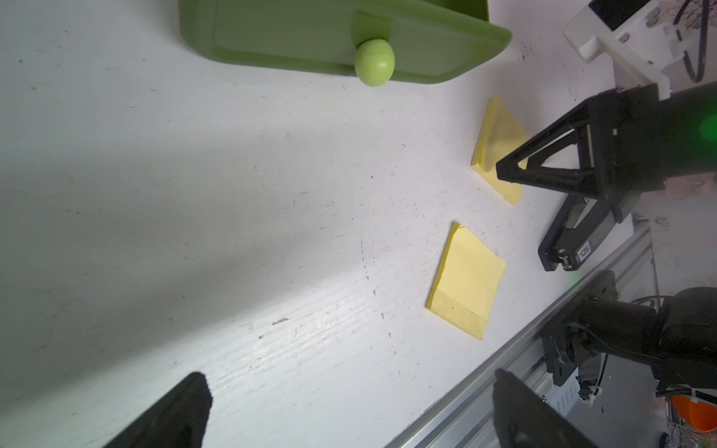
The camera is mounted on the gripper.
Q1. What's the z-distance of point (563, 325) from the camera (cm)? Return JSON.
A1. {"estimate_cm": 33.7}

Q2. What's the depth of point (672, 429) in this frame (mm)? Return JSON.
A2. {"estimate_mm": 566}

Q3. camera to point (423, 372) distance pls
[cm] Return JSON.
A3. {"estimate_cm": 23.2}

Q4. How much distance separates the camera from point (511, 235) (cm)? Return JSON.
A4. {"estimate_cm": 30.2}

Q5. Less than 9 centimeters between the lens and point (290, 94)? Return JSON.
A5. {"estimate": false}

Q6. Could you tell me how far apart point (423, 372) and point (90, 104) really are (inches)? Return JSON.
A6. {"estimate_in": 10.4}

